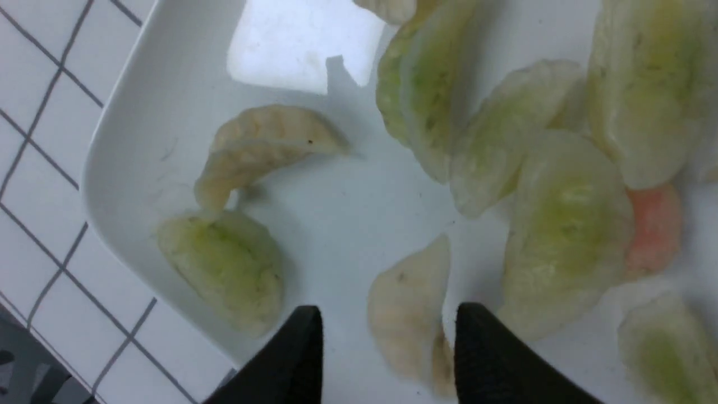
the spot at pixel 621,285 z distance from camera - 166 millimetres
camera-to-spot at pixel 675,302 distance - 164 millimetres
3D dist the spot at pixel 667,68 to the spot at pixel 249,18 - 140 millimetres
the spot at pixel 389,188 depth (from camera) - 192 millimetres
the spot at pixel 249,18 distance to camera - 190 millimetres
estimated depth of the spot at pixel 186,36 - 190 millimetres
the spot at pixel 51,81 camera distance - 229 millimetres
